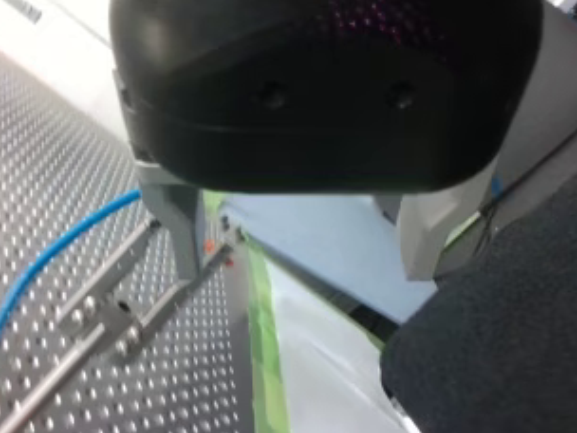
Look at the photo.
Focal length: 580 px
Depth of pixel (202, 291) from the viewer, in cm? About 59.0 cm from the camera.
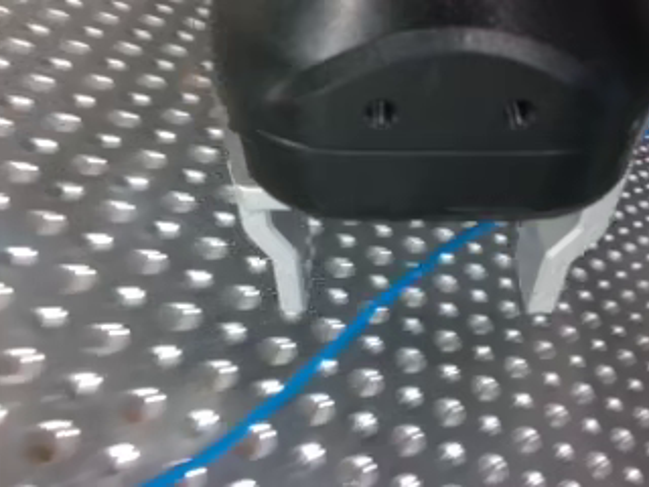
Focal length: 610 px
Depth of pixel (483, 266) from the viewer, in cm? About 24.4 cm from the camera.
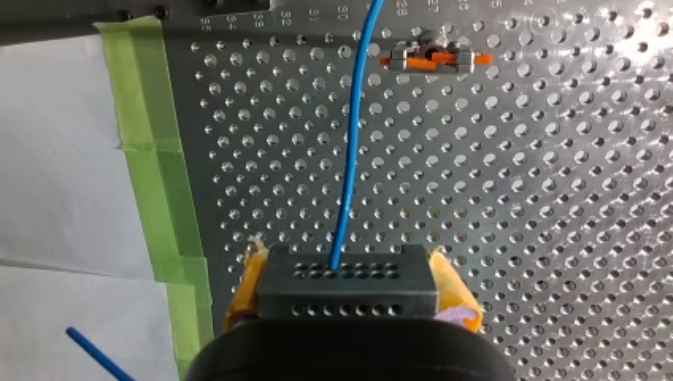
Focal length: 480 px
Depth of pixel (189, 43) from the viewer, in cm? About 35.0 cm from the camera.
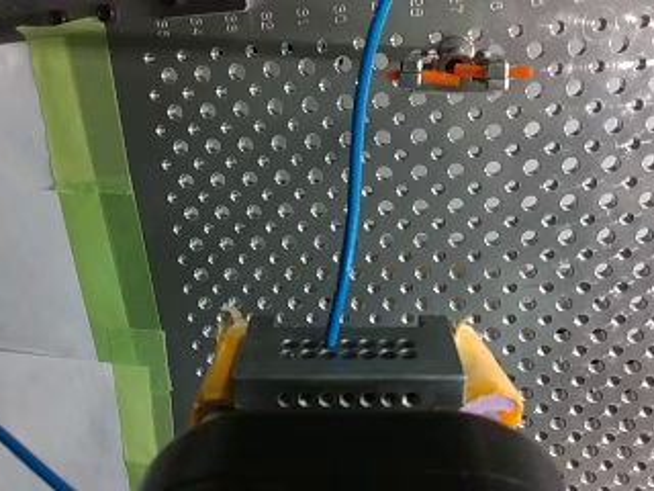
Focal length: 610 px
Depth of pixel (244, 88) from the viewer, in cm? About 34.9 cm from the camera.
